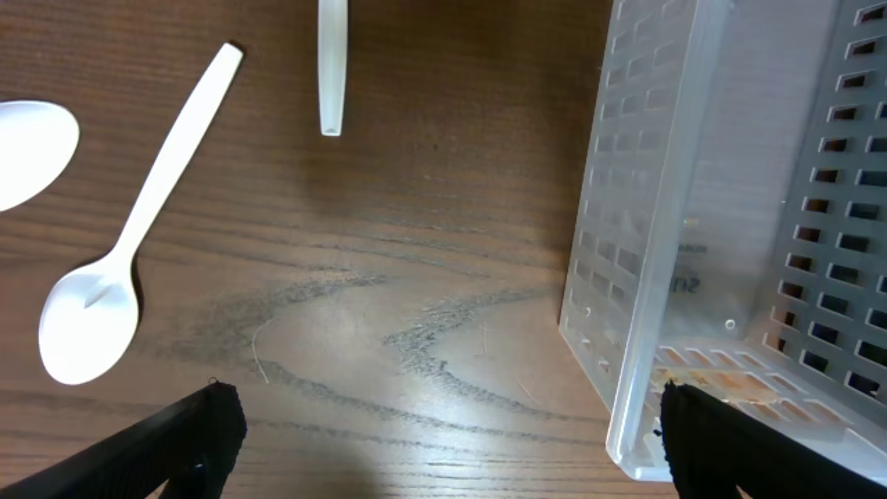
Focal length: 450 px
Before approaching the spoon at pixel [38, 125], the arm must first move sixteen centimetres left and four centimetres up.
Measured from the fingertips, the white basket at pixel [725, 298] is nineteen centimetres away.
Projected onto the approach axis, the distance from the fingertips to the spoon at pixel [38, 125] comes to eleven centimetres.
